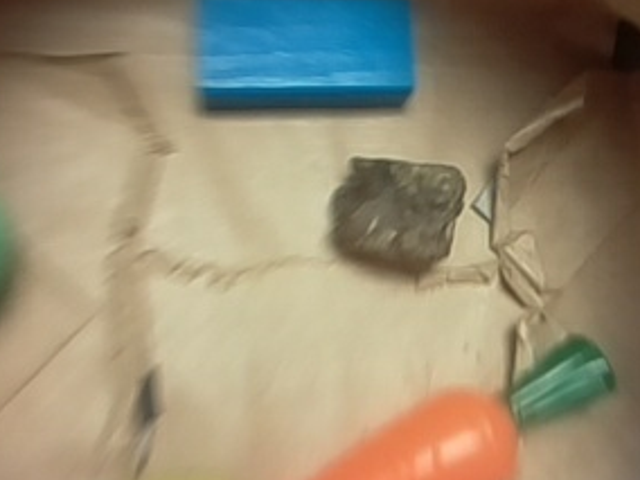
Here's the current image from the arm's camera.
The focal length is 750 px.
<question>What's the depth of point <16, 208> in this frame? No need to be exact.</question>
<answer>0.20 m</answer>
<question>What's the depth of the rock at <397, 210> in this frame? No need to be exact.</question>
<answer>0.20 m</answer>
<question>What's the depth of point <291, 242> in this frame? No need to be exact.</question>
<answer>0.21 m</answer>
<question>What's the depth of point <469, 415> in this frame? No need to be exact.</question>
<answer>0.19 m</answer>
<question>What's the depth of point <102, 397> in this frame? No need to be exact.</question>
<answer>0.19 m</answer>
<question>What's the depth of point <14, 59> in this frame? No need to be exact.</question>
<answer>0.21 m</answer>
